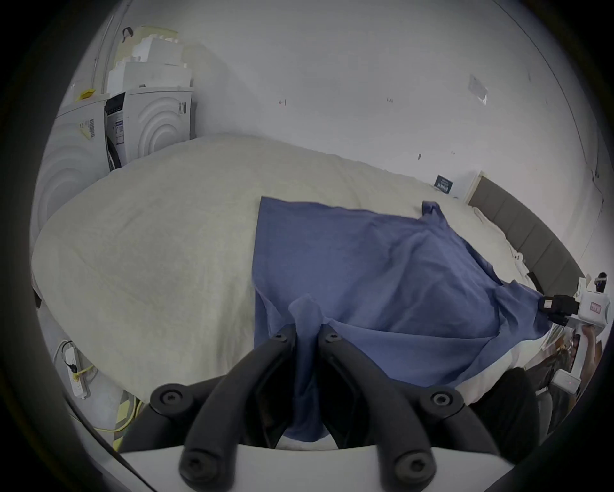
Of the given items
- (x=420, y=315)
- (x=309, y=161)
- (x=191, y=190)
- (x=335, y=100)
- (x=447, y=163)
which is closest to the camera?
(x=420, y=315)

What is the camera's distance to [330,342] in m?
0.080

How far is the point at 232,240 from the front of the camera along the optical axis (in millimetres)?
260

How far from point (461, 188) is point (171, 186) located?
1813 millimetres

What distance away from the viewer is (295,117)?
3.104ft

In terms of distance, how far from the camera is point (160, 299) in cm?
16.1

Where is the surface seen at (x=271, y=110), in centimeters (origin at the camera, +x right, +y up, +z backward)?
(-22.9, 85.2, -92.3)

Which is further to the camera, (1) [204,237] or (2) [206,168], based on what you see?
(2) [206,168]

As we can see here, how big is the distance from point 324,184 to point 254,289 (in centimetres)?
38.3

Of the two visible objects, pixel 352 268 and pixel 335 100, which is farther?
pixel 335 100

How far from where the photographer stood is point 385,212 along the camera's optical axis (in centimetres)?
45.4

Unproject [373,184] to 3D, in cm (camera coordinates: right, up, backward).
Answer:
(25.0, 23.4, -63.2)

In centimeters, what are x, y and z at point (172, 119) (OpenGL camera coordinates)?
(-76.2, 71.9, -67.0)

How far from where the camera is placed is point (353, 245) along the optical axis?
1.009 feet

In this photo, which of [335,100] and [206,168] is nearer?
[206,168]

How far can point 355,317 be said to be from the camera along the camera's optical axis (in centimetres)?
20.5

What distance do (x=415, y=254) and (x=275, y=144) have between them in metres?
0.853

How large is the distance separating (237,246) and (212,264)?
4.7 cm

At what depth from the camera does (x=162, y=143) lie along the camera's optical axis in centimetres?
67.5

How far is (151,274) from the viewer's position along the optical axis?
0.180 m

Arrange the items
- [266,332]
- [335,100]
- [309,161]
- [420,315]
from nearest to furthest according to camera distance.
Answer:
[266,332]
[420,315]
[309,161]
[335,100]

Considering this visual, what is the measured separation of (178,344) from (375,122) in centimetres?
131.0

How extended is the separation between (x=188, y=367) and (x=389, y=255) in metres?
0.333
